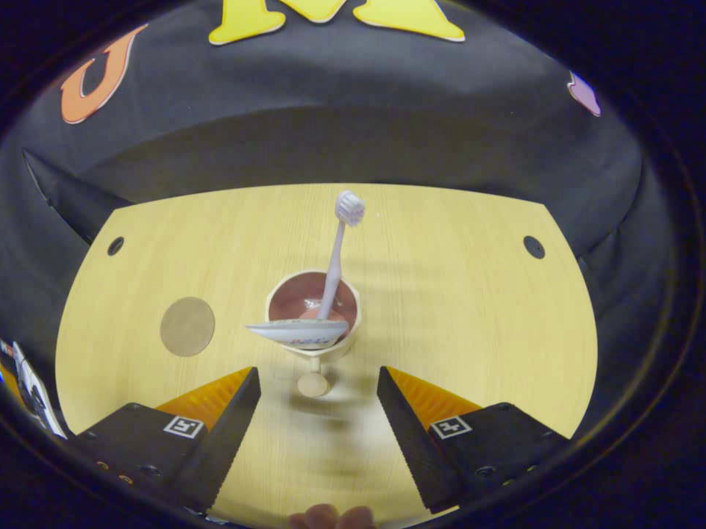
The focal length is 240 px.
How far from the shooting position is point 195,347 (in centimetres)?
22.7

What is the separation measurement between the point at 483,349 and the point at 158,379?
425mm

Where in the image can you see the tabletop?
(470, 294)

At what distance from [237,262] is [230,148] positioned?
221 millimetres

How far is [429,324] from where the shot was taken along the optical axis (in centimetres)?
27.1

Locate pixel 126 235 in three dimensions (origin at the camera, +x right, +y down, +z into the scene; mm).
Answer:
(-470, -77, 323)

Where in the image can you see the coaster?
(187, 326)

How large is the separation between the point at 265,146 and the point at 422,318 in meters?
0.367

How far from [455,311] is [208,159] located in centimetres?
47.6

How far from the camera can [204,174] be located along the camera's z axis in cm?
35.1

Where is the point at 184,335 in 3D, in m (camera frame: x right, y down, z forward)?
(-0.212, 0.104, 0.233)

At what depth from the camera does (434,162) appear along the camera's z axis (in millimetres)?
352

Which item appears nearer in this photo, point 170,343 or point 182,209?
point 170,343

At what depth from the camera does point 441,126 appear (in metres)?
0.283

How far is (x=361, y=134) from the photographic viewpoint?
1.013 ft

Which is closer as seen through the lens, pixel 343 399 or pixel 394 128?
pixel 343 399

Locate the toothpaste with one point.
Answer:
(298,331)

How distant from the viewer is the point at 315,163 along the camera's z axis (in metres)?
0.360

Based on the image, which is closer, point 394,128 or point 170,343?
point 170,343

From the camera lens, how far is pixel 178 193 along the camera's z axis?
1.260 ft

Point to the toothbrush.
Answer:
[336,253]
